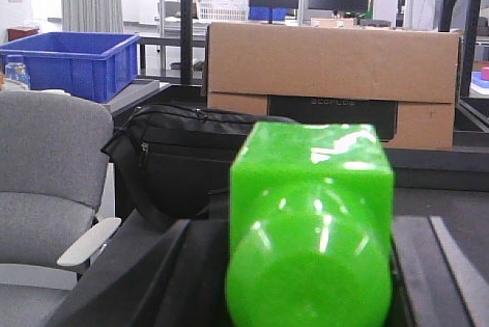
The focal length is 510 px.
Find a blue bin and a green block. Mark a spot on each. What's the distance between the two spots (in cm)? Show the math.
Blue bin: at (68, 63), depth ~ 147.7 cm
Green block: at (309, 285), depth ~ 7.7 cm
Difference across the image ~ 67.0 cm
Depth difference = 147.7 - 7.7 = 140.0 cm
Distance = sqrt(difference across the image**2 + depth difference**2) = sqrt(67.0**2 + 140.0**2) = 155.2 cm
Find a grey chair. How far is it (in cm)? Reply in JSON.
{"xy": [33, 162], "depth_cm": 120.0}
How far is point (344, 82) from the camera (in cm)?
92.8
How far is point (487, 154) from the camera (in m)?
0.921
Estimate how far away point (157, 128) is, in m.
0.779
